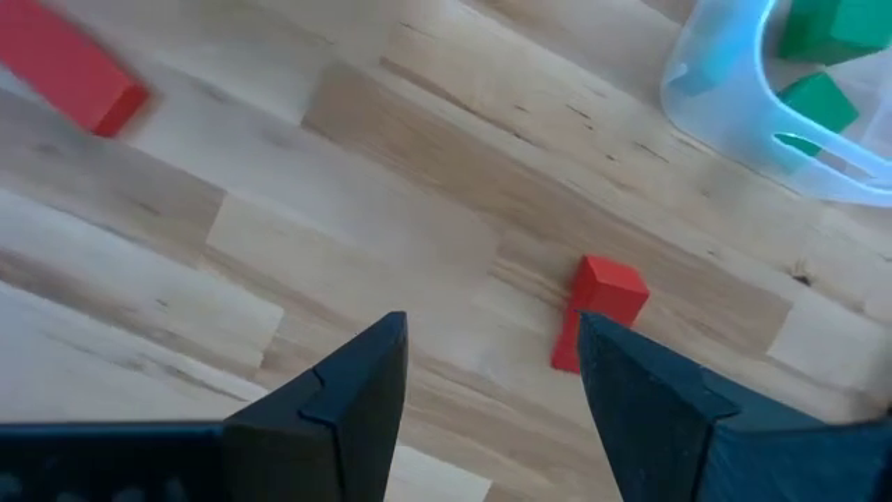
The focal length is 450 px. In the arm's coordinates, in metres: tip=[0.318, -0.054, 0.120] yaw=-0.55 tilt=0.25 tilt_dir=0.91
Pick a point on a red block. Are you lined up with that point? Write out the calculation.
Red block: pixel (50, 55)
Spot straight below the gripper: (468, 258)
Error right in the picture ≈ -0.190 m
Error up in the picture ≈ 0.094 m
Picture right, in the arm's axes = (cos(yaw), sin(yaw)) = (cos(-0.55), sin(-0.55)) = (0.853, -0.523)
Picture up, in the arm's axes = (-sin(yaw), cos(yaw)) = (0.523, 0.853)
Move = error right · picture right + error up · picture up = -0.190 · (0.853, -0.523) + 0.094 · (0.523, 0.853) = (-0.113, 0.180) m
Target = tip + move = (0.318, -0.054) + (-0.113, 0.180) = (0.205, 0.126) m
Distance to move = √((-0.113)² + 0.180²) = 0.213 m
Lined up (within 0.02 m)? 0.213 ≥ 0.02, so no
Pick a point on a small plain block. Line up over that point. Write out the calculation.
Small plain block: pixel (838, 29)
Spot straight below the gripper: (468, 258)
Error right in the picture ≈ 0.167 m
Error up in the picture ≈ 0.111 m
Picture right, in the arm's axes = (cos(yaw), sin(yaw)) = (cos(-0.55), sin(-0.55)) = (0.853, -0.523)
Picture up, in the arm's axes = (-sin(yaw), cos(yaw)) = (0.523, 0.853)
Move = error right · picture right + error up · picture up = 0.167 · (0.853, -0.523) + 0.111 · (0.523, 0.853) = (0.201, 0.007) m
Target = tip + move = (0.318, -0.054) + (0.201, 0.007) = (0.519, -0.047) m
Distance to move = √(0.201² + 0.007²) = 0.201 m
Lined up before moving (within 0.02 m)? 0.201 ≥ 0.02, so no
